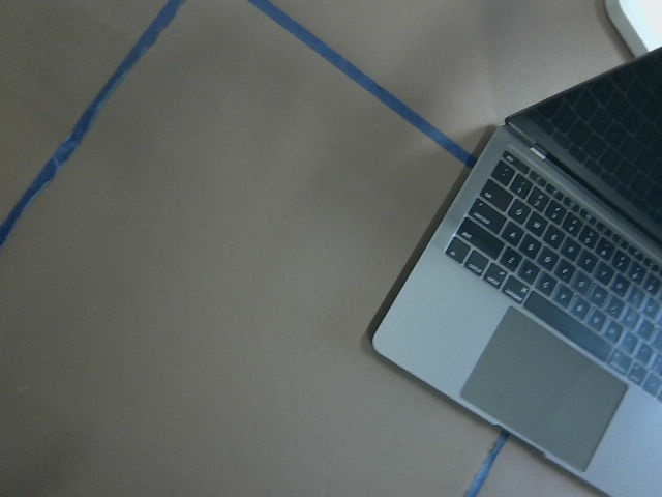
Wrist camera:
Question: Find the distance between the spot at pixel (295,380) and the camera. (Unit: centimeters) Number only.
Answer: 36.0

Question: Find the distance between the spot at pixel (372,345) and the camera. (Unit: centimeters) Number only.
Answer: 37.3

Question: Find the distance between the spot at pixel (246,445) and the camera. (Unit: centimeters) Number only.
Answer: 35.2

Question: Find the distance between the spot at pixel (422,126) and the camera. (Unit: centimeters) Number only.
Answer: 38.4

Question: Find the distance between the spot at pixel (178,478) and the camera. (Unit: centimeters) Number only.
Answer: 34.1

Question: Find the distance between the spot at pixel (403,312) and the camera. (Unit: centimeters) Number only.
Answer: 37.6

